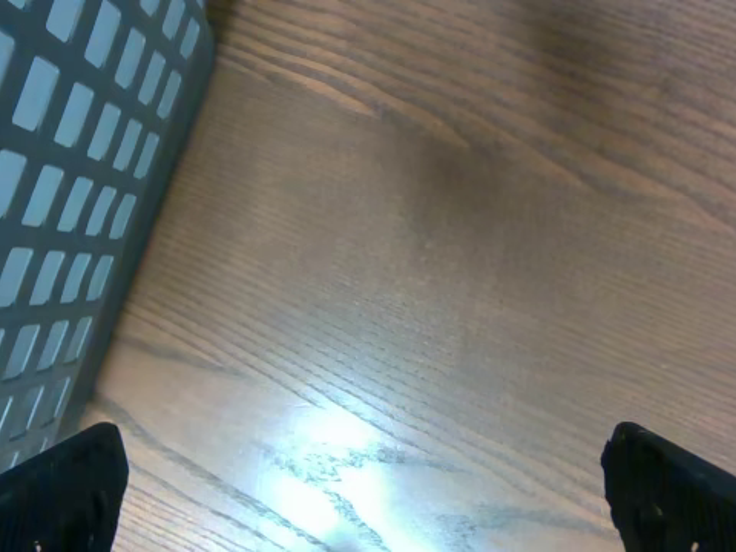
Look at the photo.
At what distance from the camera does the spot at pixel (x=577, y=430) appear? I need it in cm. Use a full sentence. The spot at pixel (x=577, y=430) is at a depth of 29 cm.
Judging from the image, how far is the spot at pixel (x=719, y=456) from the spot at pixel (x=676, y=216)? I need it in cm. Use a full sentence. The straight-line distance between the spot at pixel (x=719, y=456) and the spot at pixel (x=676, y=216) is 14 cm.
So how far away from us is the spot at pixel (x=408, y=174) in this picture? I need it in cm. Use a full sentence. From where the picture was taken, the spot at pixel (x=408, y=174) is about 31 cm away.
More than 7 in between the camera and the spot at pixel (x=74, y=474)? no
